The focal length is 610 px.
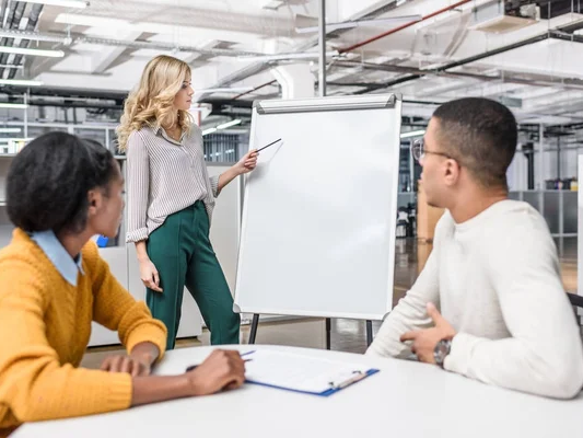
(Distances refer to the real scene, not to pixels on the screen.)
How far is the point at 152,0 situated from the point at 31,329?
8019 mm

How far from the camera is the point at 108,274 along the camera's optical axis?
147cm

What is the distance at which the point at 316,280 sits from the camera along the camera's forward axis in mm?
2567

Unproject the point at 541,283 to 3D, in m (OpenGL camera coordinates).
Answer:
(0.45, -0.11, -1.10)

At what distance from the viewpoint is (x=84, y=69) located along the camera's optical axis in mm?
11988

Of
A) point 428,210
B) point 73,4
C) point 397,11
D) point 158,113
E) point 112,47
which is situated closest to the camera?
point 158,113

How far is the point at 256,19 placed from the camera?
8780 mm

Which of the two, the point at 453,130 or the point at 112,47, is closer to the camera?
the point at 453,130

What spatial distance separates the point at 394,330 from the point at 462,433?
56 cm

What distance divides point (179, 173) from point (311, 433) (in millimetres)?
1548

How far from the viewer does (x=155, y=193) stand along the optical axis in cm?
233

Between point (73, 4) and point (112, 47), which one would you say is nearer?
point (73, 4)

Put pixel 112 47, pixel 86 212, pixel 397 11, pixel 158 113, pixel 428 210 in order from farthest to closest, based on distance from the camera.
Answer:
pixel 428 210
pixel 112 47
pixel 397 11
pixel 158 113
pixel 86 212

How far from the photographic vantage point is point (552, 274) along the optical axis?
112 cm

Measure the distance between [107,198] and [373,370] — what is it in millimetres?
655

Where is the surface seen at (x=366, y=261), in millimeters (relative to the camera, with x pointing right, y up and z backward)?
(311, -174, -2523)

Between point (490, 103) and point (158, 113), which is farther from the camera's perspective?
point (158, 113)

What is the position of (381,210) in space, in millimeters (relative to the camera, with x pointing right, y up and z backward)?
(368, 34, -2516)

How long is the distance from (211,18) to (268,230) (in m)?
6.81

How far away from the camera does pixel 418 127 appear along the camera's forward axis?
1672 cm

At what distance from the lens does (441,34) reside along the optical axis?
9833 millimetres

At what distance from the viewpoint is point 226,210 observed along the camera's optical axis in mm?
4647

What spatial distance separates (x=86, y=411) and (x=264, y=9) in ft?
27.0
